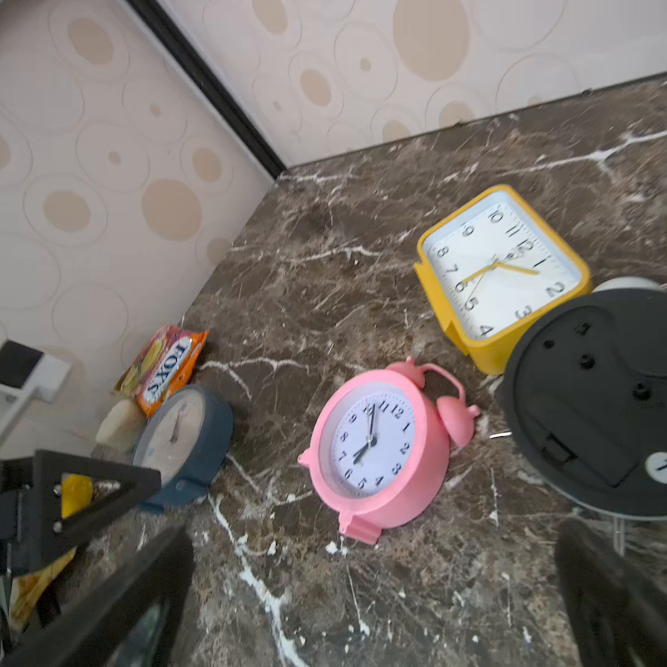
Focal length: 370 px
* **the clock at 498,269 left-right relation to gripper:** right
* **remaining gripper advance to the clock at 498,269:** 23.5 cm
